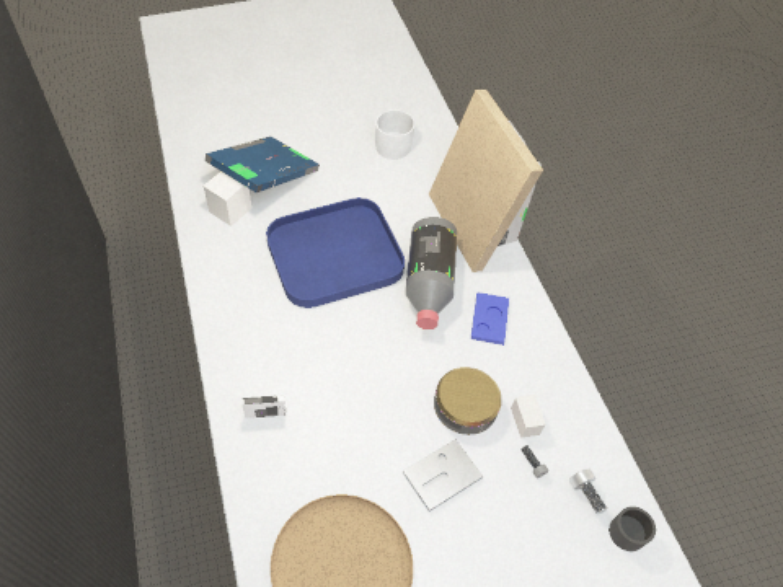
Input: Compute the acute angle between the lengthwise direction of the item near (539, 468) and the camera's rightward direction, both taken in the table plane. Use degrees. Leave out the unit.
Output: 61
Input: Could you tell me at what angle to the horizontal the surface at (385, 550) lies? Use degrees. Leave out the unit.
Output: 0
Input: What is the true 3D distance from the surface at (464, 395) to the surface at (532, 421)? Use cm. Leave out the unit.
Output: 9.0
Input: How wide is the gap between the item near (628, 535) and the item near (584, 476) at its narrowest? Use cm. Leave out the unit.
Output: 1.1
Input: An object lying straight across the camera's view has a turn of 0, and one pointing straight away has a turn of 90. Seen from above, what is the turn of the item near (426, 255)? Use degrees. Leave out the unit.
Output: 85
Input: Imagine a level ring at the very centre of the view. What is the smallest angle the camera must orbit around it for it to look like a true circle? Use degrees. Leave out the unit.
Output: 35
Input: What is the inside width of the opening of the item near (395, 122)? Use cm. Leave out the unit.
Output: 6.1
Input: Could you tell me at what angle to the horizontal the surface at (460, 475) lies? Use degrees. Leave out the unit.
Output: 0
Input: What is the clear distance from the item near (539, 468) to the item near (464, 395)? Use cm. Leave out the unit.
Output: 4.7
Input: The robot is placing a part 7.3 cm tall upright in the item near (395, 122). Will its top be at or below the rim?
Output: no
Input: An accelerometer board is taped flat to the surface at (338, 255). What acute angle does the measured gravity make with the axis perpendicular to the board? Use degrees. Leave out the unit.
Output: 0
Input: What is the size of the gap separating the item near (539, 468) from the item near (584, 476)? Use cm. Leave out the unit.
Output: 2.5
